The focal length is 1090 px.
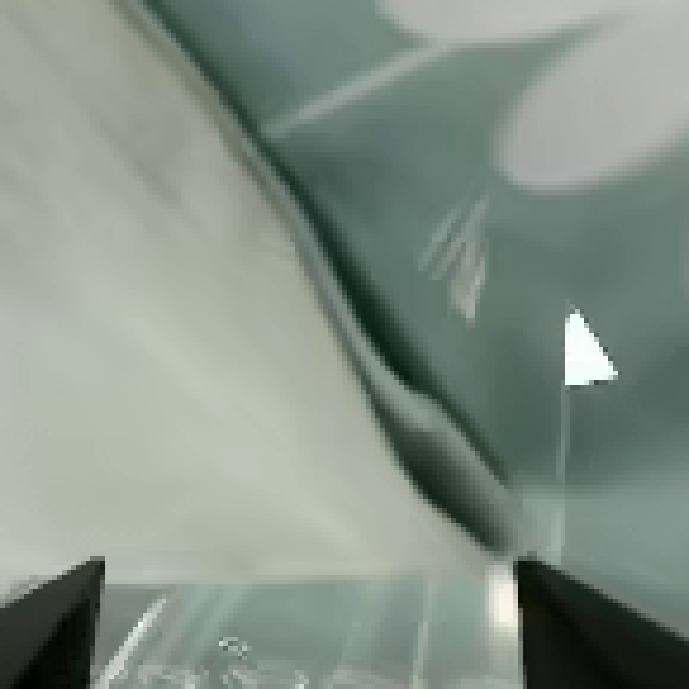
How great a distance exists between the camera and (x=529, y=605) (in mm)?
185

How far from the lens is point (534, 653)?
0.18 metres

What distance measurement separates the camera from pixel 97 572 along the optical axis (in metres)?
0.19

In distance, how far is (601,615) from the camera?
167mm

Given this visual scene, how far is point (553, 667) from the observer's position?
0.17m

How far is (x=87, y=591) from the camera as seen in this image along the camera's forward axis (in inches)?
7.02

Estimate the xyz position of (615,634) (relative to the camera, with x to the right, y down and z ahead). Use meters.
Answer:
(0.039, 0.042, 0.159)

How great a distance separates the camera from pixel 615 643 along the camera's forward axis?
6.16 inches

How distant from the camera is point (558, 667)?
173 mm

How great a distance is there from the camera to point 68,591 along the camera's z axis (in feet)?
0.57
